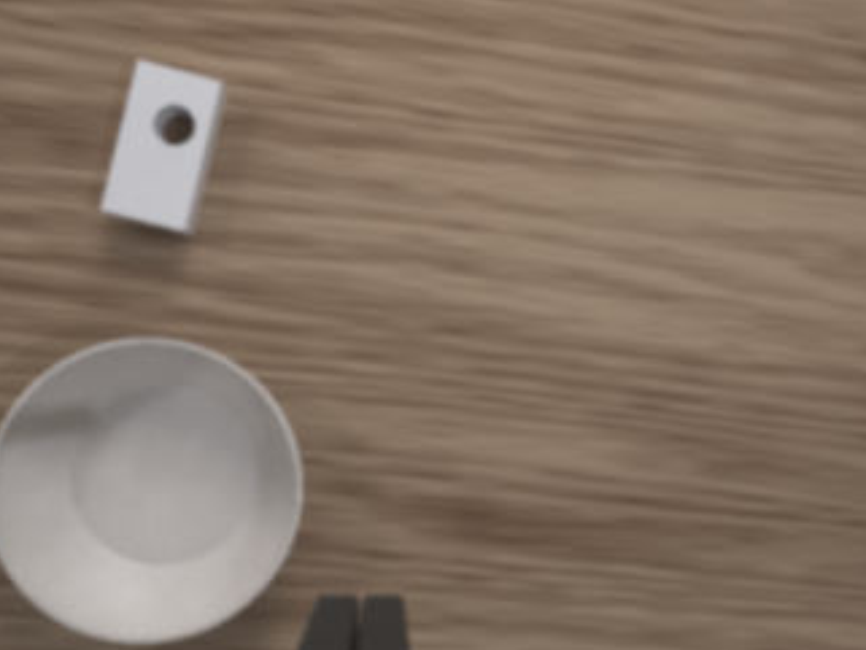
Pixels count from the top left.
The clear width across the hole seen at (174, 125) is 1.8 cm.
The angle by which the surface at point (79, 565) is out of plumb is 45 deg.
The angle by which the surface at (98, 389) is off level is 43 deg.
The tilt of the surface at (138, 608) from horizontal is 52 deg.
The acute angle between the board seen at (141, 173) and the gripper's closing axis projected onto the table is 77 deg.
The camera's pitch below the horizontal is 83 deg.
